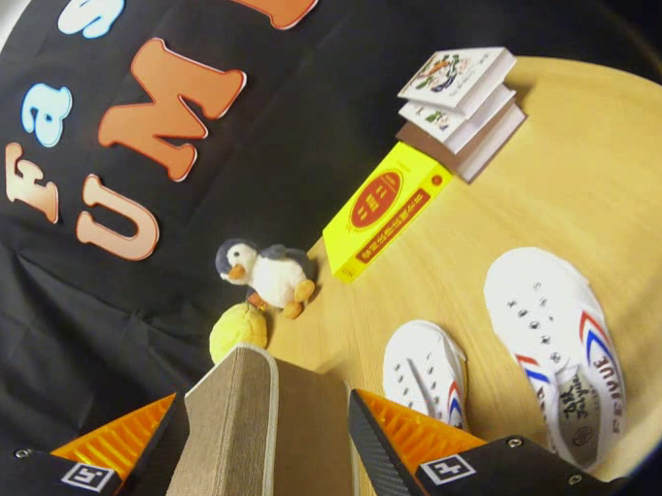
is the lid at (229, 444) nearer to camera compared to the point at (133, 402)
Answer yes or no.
Yes.

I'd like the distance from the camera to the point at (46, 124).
That's 0.616 m.

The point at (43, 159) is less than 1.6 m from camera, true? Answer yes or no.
Yes.

